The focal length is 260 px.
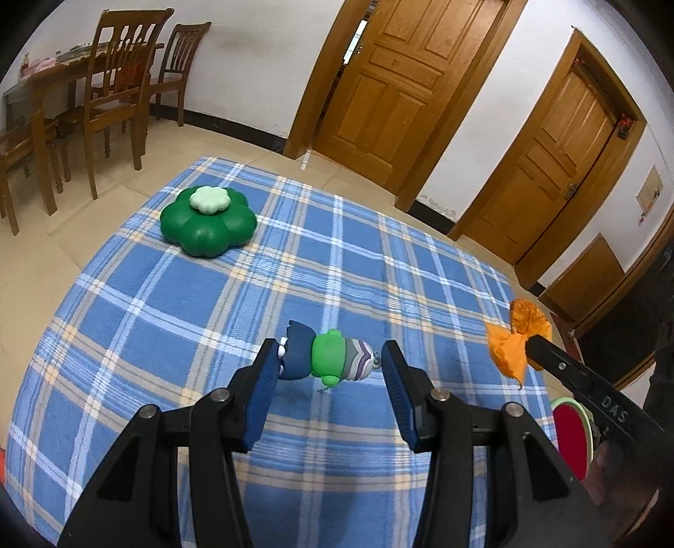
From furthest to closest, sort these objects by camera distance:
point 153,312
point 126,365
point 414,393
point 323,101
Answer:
point 323,101 > point 153,312 > point 126,365 > point 414,393

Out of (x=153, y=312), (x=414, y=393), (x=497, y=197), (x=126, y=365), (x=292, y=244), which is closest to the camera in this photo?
(x=414, y=393)

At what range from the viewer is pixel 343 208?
34.8 cm

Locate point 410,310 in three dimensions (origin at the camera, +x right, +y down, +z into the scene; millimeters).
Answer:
(79, 32, 261)

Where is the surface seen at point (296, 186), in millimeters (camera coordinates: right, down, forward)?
(-53, -129, 345)

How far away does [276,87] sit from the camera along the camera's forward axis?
1378 millimetres

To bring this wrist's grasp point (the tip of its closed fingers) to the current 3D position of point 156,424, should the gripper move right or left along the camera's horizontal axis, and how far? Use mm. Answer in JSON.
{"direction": "left", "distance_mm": 53}

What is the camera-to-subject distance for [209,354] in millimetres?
159

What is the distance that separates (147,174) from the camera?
109.6 centimetres

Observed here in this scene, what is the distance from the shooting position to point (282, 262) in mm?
241

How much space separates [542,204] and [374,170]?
58.11 inches

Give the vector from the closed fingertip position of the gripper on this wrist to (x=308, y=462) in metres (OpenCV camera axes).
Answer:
(-0.016, 0.082, 0.004)

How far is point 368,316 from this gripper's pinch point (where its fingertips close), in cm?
10.9

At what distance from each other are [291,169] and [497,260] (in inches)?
71.68

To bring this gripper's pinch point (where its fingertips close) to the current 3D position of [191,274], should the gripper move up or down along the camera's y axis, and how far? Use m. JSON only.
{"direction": "up", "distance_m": 0.039}

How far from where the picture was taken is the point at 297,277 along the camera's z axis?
23.5cm

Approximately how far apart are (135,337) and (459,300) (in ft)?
1.134

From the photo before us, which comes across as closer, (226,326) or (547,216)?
(226,326)

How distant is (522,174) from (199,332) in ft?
7.225

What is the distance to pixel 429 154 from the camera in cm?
146.3

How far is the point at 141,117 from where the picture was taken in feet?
2.981

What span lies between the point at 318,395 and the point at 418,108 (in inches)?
74.80

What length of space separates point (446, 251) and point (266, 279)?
0.294 metres

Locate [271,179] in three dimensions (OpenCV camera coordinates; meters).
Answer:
(-0.088, -0.139, 0.337)

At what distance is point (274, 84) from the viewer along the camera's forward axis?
4.468ft

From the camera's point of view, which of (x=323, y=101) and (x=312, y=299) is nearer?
(x=312, y=299)
